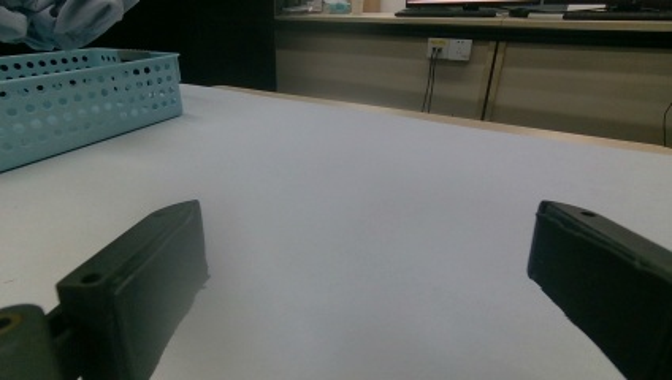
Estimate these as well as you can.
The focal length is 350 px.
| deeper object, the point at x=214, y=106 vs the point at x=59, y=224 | point at x=214, y=106 |
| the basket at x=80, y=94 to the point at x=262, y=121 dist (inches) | 8.1 |
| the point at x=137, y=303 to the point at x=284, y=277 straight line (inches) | 6.0 |
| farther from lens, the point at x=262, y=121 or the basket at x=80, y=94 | point at x=262, y=121 |
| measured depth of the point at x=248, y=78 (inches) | 53.9 |
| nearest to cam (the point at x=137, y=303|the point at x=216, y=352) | point at x=137, y=303 |
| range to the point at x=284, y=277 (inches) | 8.2 |
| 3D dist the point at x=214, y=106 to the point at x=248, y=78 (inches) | 35.6 |
